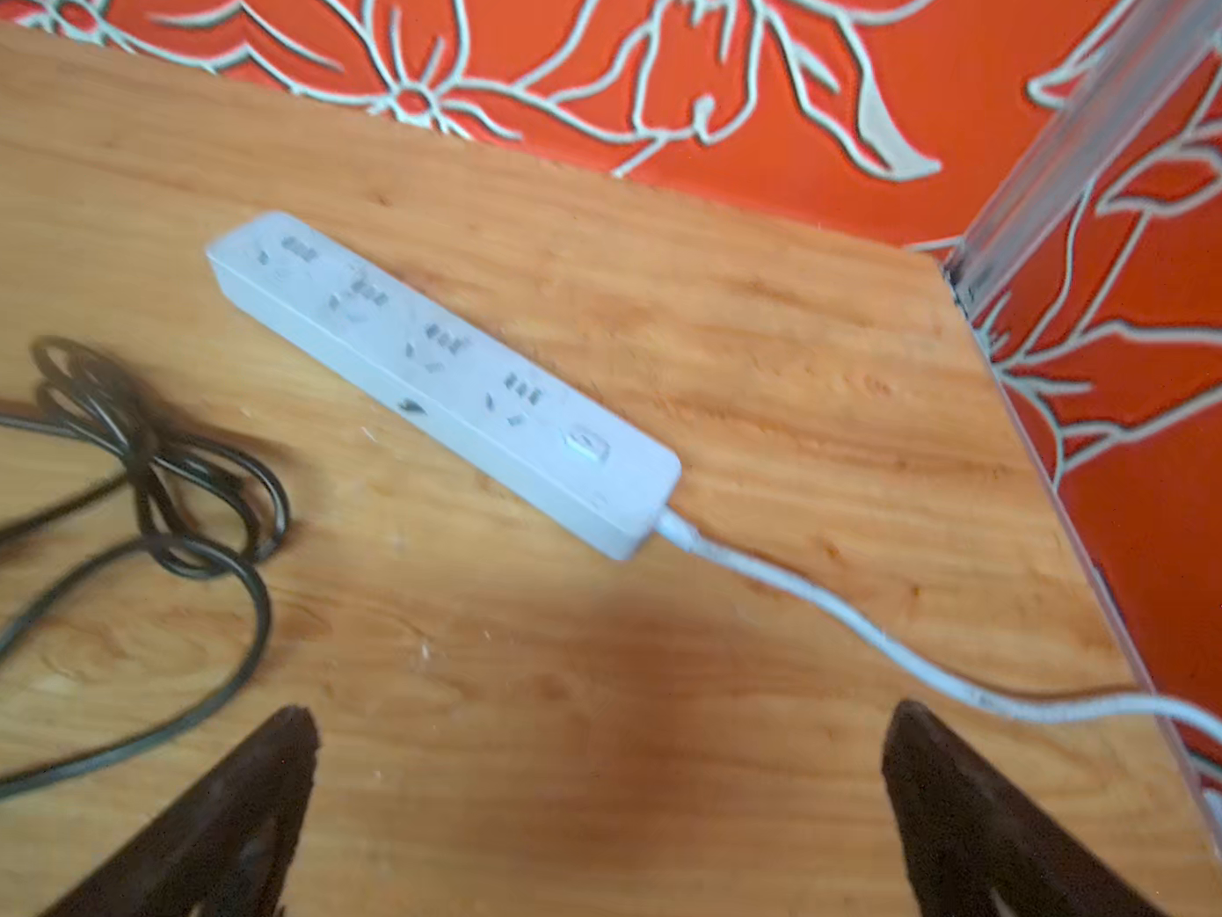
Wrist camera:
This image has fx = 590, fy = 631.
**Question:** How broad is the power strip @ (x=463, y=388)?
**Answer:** 5.0 cm

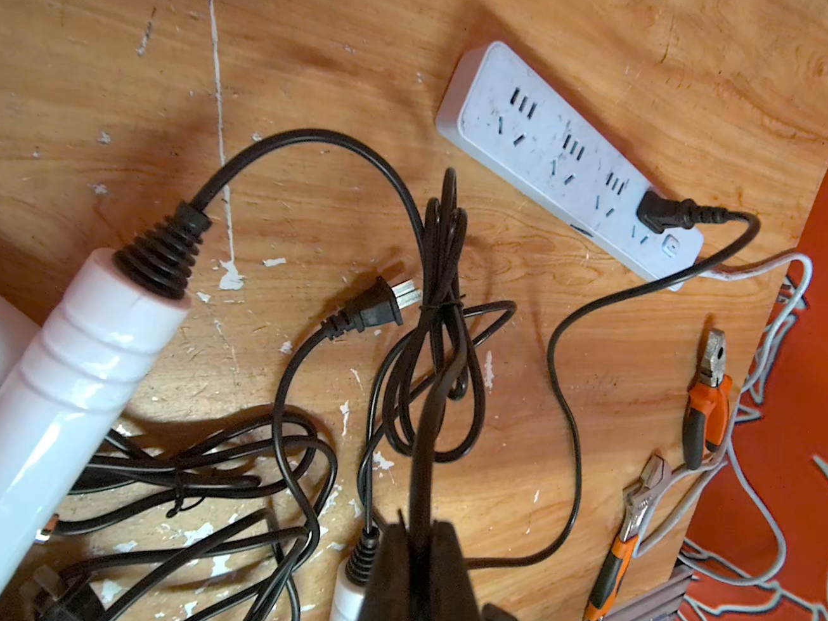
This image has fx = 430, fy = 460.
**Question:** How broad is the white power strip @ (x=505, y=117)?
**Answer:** 5.1 cm

